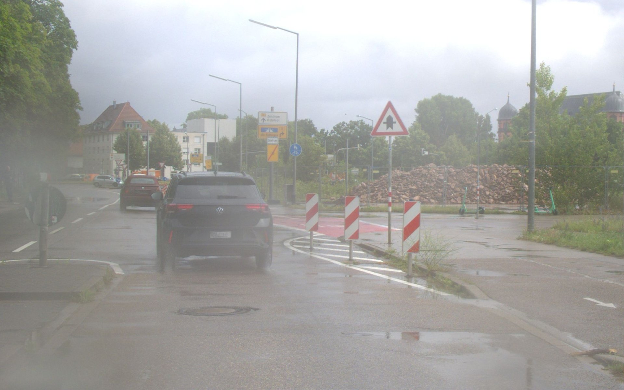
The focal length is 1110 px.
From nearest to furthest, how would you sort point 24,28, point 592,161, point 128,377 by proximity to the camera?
point 128,377 → point 24,28 → point 592,161

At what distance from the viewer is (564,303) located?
505 inches

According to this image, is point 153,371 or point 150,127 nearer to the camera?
point 153,371

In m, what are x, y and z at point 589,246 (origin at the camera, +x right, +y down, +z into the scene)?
(5.30, 1.05, 21.18)

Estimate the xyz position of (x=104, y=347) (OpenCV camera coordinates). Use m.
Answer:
(-1.79, 1.35, 9.68)

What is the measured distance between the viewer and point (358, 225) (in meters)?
19.4

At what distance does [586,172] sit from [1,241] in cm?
4287

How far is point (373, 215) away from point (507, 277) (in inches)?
163

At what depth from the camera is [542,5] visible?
976 inches

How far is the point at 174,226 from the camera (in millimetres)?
16552

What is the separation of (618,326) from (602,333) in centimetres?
30

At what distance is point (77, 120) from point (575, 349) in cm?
5819

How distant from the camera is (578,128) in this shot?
157 feet

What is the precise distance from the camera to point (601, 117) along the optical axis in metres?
48.0

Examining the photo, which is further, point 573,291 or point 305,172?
point 305,172

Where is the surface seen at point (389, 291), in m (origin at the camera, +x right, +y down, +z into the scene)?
(1.16, 1.46, 16.20)

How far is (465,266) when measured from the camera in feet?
53.0

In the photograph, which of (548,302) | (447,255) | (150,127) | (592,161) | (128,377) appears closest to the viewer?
(128,377)

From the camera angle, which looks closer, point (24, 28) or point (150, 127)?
point (150, 127)

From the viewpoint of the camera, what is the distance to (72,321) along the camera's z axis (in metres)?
11.3

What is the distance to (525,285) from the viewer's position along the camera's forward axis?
14226mm

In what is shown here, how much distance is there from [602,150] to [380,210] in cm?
2960

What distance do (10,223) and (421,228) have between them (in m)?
10.5
